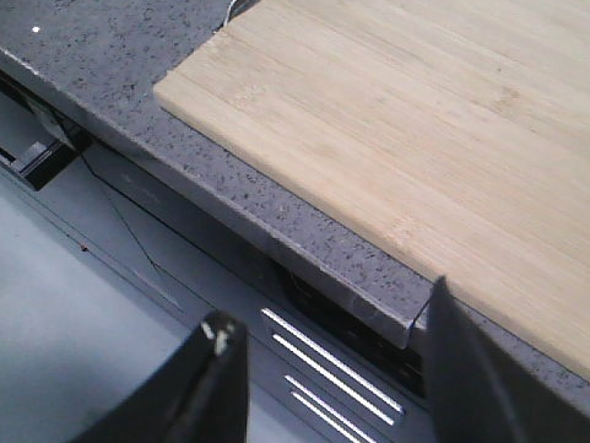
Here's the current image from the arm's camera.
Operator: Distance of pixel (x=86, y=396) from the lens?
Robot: 45.5 in
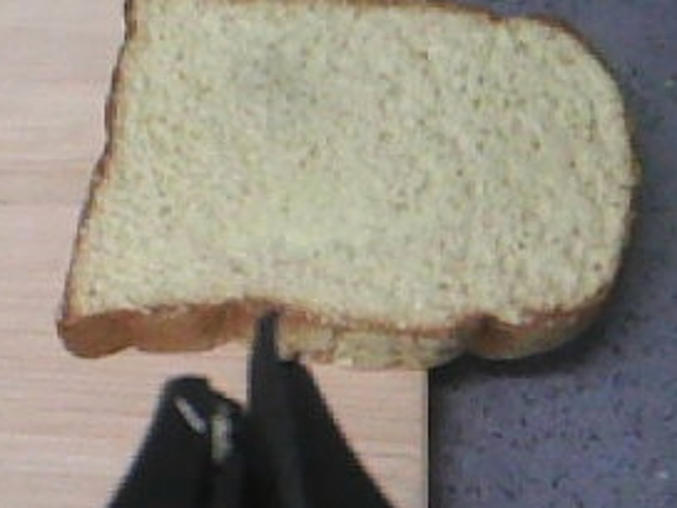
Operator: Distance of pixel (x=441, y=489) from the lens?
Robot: 12.3 in
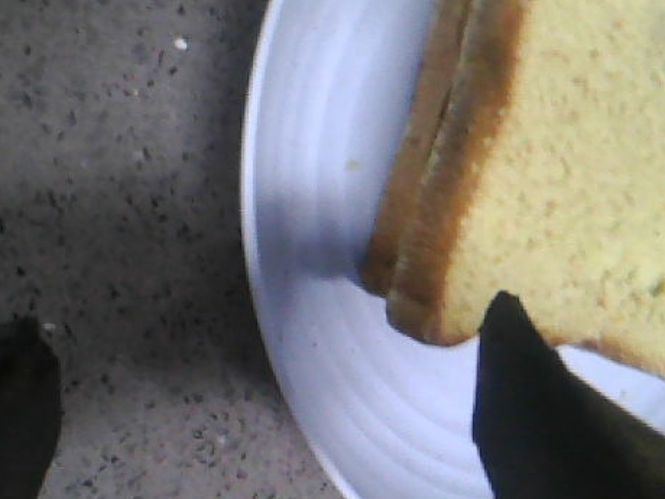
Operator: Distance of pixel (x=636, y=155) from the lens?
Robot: 6.6 in
